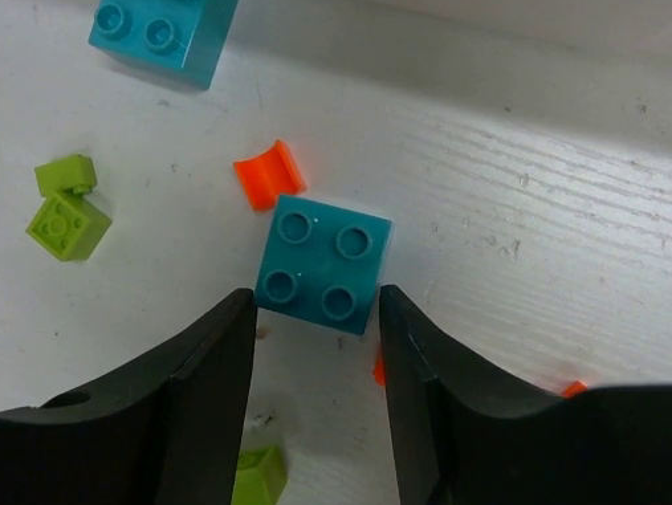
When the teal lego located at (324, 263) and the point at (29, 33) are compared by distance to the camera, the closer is the teal lego located at (324, 263).
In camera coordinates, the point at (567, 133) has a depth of 14.6 cm.
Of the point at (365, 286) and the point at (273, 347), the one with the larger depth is the point at (273, 347).
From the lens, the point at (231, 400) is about 11.0 cm away.
